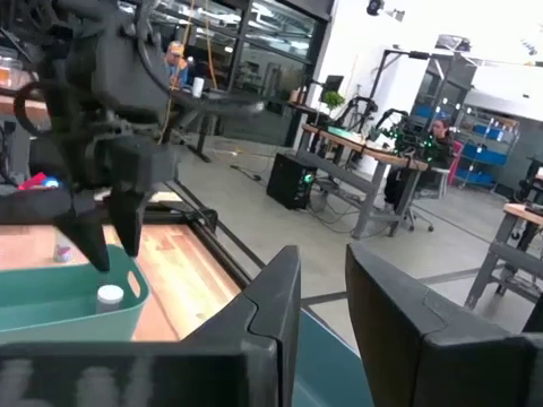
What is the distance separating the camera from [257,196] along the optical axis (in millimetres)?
3671

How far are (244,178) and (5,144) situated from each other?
11.831 ft

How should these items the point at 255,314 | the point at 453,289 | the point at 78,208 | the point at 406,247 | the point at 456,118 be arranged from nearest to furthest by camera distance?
the point at 255,314, the point at 78,208, the point at 453,289, the point at 406,247, the point at 456,118

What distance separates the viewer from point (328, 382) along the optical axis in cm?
41.6

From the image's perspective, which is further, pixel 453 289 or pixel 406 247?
pixel 406 247

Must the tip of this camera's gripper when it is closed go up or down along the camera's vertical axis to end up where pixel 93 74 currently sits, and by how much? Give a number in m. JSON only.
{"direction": "up", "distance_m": 0.116}

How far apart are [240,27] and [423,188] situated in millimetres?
2993

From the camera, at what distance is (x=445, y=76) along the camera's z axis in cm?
472.3

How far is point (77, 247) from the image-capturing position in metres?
0.361

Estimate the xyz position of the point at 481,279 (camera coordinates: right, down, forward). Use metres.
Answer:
(1.545, 0.562, 2.603)

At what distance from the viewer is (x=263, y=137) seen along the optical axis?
532.0 centimetres

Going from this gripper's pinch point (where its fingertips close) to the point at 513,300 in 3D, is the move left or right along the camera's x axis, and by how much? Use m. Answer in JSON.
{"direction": "right", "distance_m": 1.918}

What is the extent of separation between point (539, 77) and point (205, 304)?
553.8 centimetres

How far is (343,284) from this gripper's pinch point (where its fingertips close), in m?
2.389

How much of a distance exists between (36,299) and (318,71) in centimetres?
501.0

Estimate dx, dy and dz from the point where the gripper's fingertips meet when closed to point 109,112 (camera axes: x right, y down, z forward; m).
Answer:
(-0.160, -0.098, 0.224)

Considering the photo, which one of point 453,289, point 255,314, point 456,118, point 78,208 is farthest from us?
point 456,118

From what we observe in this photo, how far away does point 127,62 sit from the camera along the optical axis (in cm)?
28.7

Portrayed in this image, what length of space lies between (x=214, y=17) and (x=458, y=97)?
3.407 metres

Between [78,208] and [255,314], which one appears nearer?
[255,314]

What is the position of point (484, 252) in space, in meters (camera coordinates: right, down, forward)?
(2.283, 0.527, 3.784)

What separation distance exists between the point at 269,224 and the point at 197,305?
8.279 ft

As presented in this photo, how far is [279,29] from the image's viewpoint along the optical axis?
4.877 metres

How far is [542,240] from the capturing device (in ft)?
8.930

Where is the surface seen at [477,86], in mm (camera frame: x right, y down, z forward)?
(2871, -1627, 4897)

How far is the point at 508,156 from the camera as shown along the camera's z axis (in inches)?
188.22

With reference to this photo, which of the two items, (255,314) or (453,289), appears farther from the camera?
(453,289)
